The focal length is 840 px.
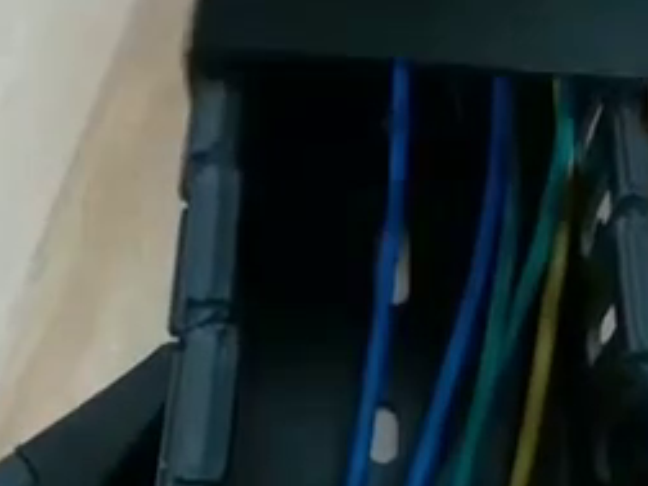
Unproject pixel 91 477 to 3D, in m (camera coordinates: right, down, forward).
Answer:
(-0.020, 0.020, 0.070)

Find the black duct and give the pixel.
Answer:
(255, 361)

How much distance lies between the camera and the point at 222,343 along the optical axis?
78 mm

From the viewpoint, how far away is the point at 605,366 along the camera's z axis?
0.089 meters

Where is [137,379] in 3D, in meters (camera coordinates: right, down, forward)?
(-0.020, 0.015, 0.091)

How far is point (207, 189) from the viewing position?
0.284ft

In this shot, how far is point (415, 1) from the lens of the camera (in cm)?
9.7

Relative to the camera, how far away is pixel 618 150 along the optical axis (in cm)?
9.3

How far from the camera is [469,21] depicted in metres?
0.096

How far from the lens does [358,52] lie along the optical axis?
0.093 meters

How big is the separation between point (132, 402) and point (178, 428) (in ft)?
0.051

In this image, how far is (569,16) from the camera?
0.316 feet
